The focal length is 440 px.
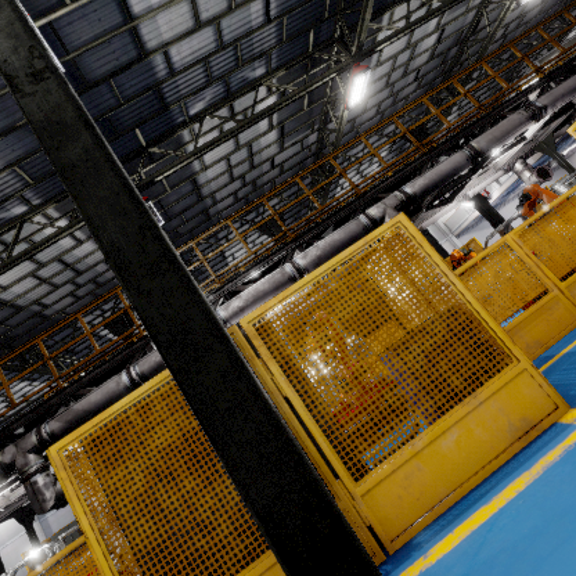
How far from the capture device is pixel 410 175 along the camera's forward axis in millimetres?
11838

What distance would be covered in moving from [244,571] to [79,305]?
16.7 metres

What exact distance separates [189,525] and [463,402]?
2.57 metres

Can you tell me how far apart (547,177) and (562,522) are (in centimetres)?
1490

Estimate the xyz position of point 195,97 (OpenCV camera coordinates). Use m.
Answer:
(-2.54, -5.26, 11.53)

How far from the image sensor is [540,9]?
20967mm

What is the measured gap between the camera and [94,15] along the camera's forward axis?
7804mm

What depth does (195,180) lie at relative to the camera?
1527 cm

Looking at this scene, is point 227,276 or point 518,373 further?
point 227,276

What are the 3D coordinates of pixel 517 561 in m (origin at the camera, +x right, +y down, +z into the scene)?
(1.28, 1.52, 2.77)

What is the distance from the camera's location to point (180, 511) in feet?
12.8

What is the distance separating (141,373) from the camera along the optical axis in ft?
29.4

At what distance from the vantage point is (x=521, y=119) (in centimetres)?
1047

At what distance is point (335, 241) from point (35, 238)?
29.6 feet

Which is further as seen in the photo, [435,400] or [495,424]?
[435,400]

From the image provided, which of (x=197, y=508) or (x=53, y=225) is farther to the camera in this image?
(x=53, y=225)

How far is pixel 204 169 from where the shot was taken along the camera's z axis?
1483 cm

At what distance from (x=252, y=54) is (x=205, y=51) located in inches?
64.4

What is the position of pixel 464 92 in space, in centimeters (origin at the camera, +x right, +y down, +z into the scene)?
(454, -513, 1132)

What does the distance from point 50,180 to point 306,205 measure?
15.8 meters

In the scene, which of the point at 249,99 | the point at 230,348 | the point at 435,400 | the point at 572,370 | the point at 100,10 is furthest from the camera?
the point at 249,99

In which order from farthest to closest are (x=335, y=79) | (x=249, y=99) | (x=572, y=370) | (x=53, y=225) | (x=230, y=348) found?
(x=335, y=79)
(x=249, y=99)
(x=53, y=225)
(x=572, y=370)
(x=230, y=348)

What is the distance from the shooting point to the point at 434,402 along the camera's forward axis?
447 centimetres
